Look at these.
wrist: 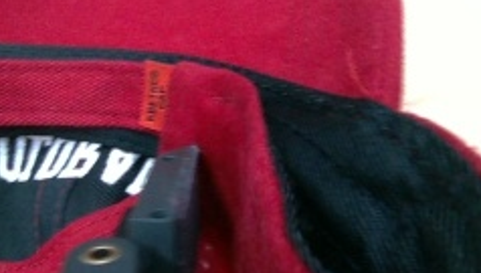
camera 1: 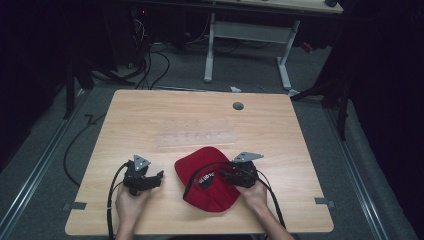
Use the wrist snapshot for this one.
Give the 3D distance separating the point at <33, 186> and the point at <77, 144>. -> ~16 millimeters.
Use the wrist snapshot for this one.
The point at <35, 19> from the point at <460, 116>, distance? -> ~145 millimeters.
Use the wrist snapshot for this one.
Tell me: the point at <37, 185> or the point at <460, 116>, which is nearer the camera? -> The point at <37, 185>.
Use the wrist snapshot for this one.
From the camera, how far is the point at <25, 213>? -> ~111 millimeters.
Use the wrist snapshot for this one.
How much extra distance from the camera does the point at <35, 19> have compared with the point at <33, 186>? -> ~43 millimeters.
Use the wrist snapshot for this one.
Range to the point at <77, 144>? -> ~118 millimeters.
